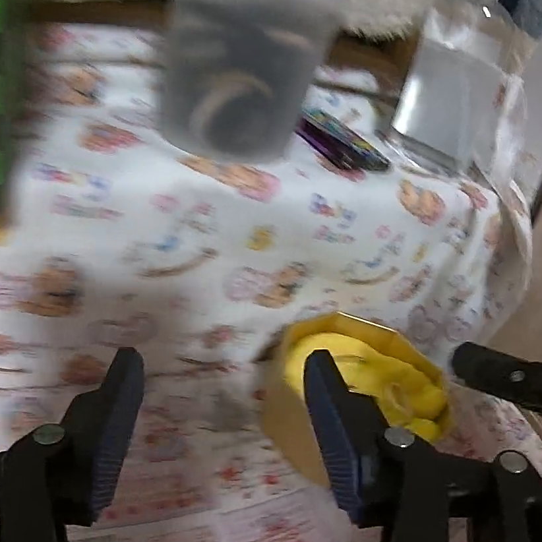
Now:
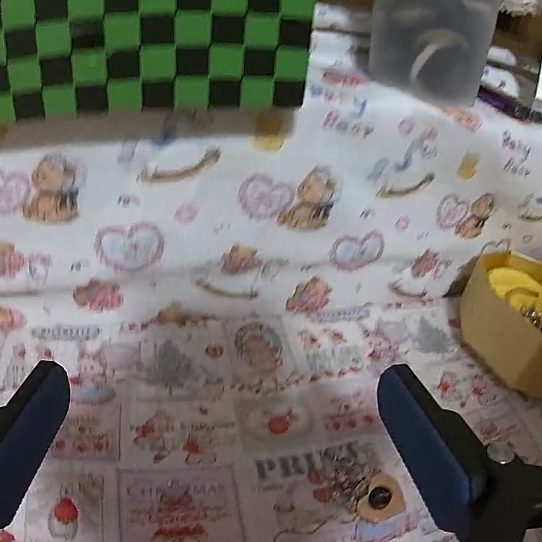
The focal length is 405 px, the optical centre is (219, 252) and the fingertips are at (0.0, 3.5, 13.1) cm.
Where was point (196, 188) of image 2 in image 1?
out of view
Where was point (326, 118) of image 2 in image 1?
[57, 206]
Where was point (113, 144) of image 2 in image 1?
out of view
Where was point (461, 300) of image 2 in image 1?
[269, 370]
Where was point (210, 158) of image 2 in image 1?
out of view
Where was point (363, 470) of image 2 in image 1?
out of view
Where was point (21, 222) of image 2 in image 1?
out of view
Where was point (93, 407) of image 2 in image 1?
out of view
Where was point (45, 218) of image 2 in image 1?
out of view
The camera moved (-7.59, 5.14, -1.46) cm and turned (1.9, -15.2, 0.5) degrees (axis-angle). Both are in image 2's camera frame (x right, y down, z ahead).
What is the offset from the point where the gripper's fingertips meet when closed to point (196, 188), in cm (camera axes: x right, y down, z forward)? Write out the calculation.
Same point in image 1: out of view, so can't triangulate
Depth by eye ≈ 19.4 cm
Right of the camera = (x − centre x) × depth ÷ focal length = (196 − 219) × 19.4 ÷ 405 = -1.1 cm
Down from the camera = (y − centre y) × depth ÷ focal length = (188 − 252) × 19.4 ÷ 405 = -3.1 cm
From the fingertips = (right, down, depth) − fingertips = (-1.1, -3.1, 19.4) − (0.0, 3.5, 13.1) = (-1.1, -6.6, 6.3) cm
Would closing now pinch that exact spot? no
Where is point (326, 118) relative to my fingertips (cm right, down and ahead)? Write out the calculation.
Same point in image 1: (57, 206)
Lens distortion: too large to triangulate
Depth by eye ≈ 18.4 cm
Right of the camera ≈ 5.2 cm
Down from the camera ≈ -6.5 cm
From the fingertips = (right, down, depth) − fingertips = (5.2, -6.5, 18.4) − (0.0, 3.5, 13.1) = (5.2, -10.0, 5.3) cm
Would closing now pinch that exact spot? no
